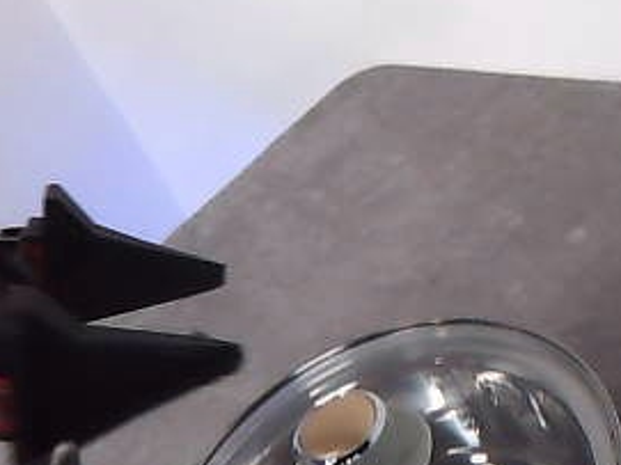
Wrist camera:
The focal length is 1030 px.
Is point column 276, row 209 set back farther from the camera than point column 184, row 83? (yes/no) -> no
Would you say point column 14, row 292 sits under 11 in away from the camera? (yes/no) -> no
So how much further back is point column 376, row 46 than point column 420, row 463, then? -> around 28.2 in
Estimate the distance between the camera and point column 134, row 56. -> around 62.0 in
the depth at point column 175, row 117? -> around 64.0 in
What is the true 3D distance from point column 420, row 463 to point column 14, row 292? -> around 7.3 in
